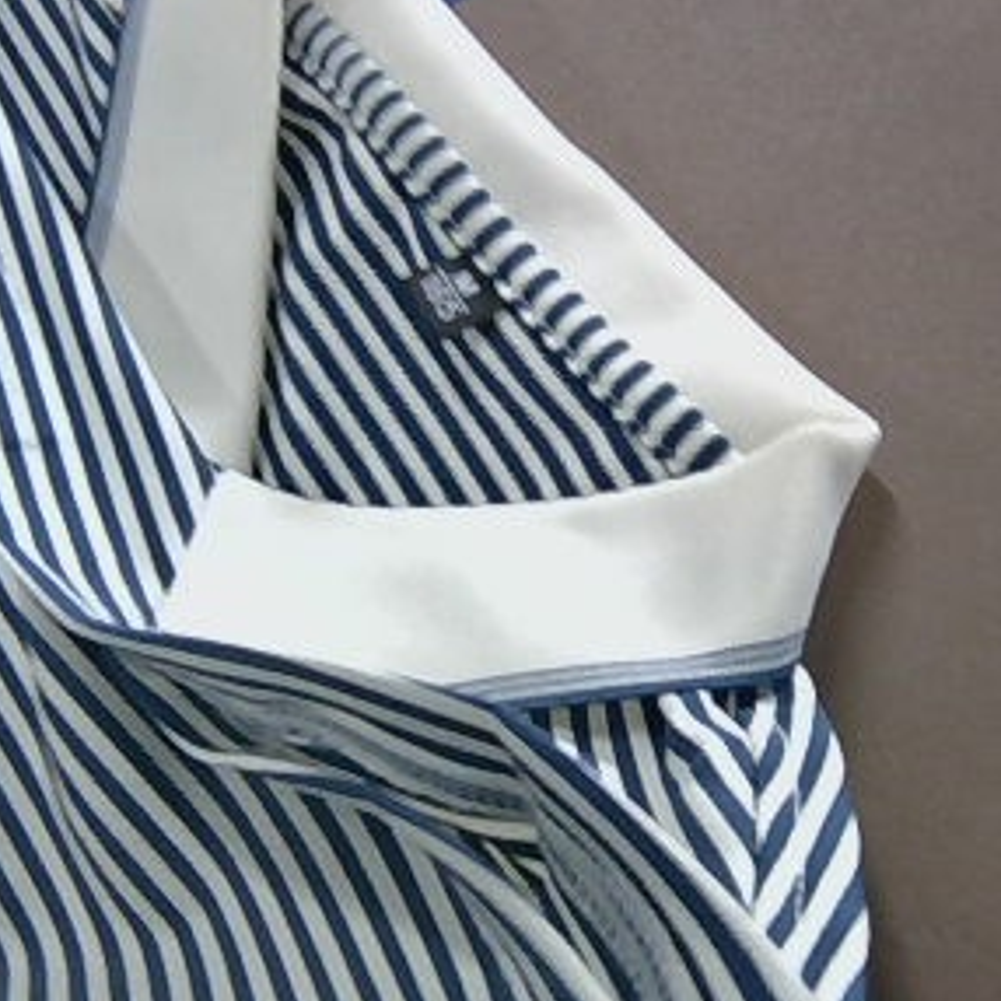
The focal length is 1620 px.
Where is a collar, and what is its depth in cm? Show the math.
Location: (666, 582)
Edge pixels: (168, 627), (614, 182)
Apparent size = sqrt((614 - 168)^2 + (627 - 182)^2) = 630 px
True size ≈ 11.2 cm
Depth = focal length * true size / apparent size = 1620 * 11.2 / 630 = 28.8 cm
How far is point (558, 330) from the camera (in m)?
0.285
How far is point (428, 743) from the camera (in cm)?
25.1
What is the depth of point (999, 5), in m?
0.298
